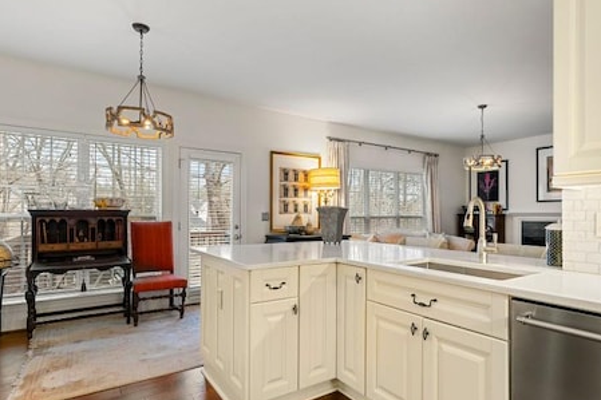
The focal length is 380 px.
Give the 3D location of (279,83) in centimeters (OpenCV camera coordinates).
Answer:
(-22, -130, 437)

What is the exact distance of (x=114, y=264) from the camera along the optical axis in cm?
391

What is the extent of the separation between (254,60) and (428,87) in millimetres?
2012

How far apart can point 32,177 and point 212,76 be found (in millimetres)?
2054

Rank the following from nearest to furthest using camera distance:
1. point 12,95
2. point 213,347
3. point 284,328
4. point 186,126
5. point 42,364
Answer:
point 284,328 < point 213,347 < point 42,364 < point 12,95 < point 186,126

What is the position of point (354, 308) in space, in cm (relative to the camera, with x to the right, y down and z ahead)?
(31, 62, 216)

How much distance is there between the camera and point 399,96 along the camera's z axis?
4728mm

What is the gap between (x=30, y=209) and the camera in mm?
3943

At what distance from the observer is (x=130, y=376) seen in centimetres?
275

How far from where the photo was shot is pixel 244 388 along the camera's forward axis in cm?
206

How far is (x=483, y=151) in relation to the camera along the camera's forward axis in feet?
24.6

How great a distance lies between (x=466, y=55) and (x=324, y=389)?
3061 mm

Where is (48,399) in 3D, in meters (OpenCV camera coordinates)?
(-1.53, 1.22, 2.46)

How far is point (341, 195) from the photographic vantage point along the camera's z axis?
610cm

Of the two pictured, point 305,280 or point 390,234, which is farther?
point 390,234

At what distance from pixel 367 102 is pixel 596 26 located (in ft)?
12.0

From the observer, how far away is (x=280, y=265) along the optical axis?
2.10 m

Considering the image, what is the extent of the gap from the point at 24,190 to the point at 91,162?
647mm

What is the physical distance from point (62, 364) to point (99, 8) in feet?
8.61

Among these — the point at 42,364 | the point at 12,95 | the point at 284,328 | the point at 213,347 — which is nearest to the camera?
the point at 284,328

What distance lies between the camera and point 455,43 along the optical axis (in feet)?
10.5

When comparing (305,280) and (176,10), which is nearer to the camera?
(305,280)
